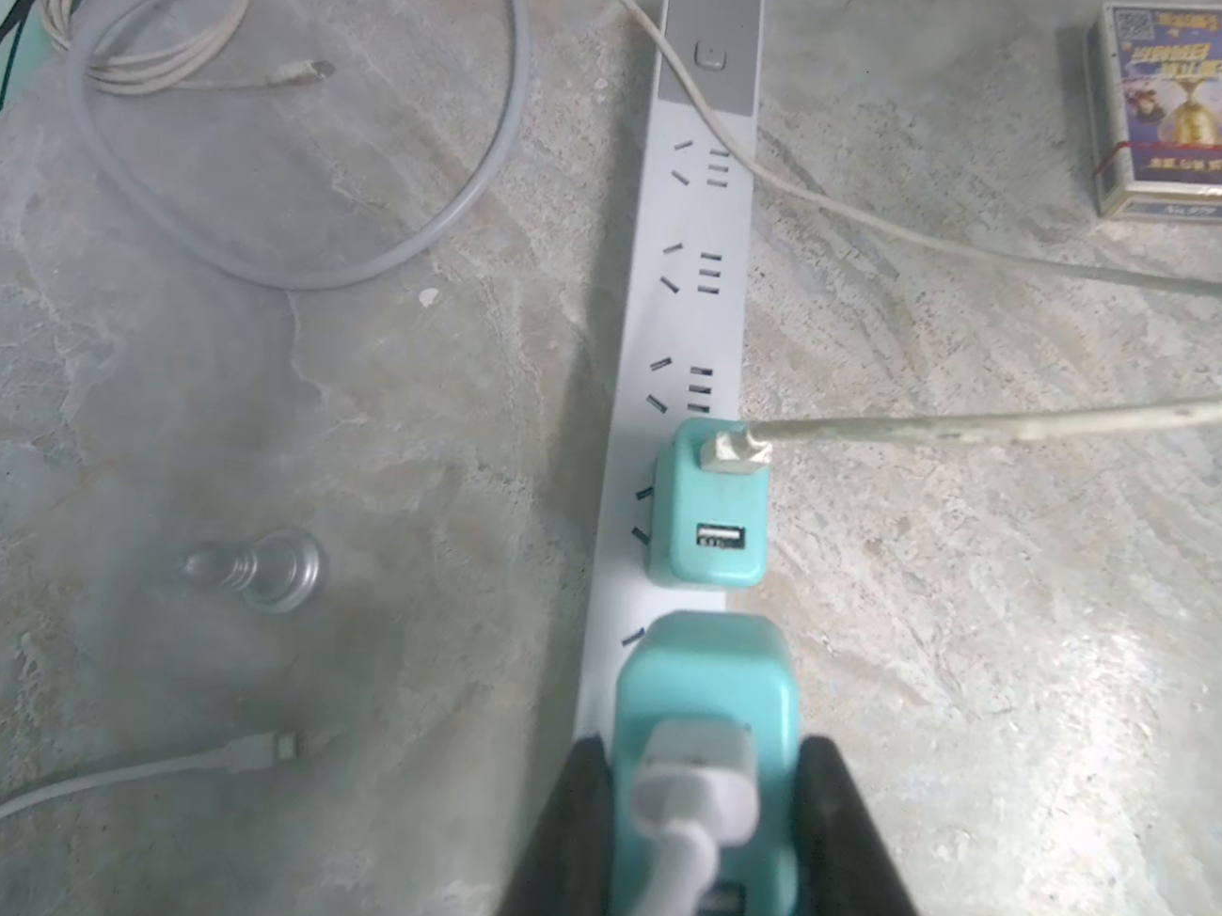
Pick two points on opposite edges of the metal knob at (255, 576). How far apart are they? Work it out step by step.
Actual size: about 2.5 cm
Opposite edges: (249, 542), (263, 611)
Apparent size = sqrt((263 - 249)^2 + (611 - 542)^2) = 70 px
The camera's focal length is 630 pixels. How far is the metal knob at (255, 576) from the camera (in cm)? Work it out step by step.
Distance from the camera = focal length * actual size / apparent size = 630 * 2.5 / 70 = 22.5 cm
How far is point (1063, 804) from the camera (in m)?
0.210
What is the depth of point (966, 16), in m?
0.297
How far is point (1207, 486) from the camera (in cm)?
23.5
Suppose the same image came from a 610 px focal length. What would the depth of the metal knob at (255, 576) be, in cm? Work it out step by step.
Distance from the camera = focal length * actual size / apparent size = 610 * 2.5 / 70 = 21.8 cm
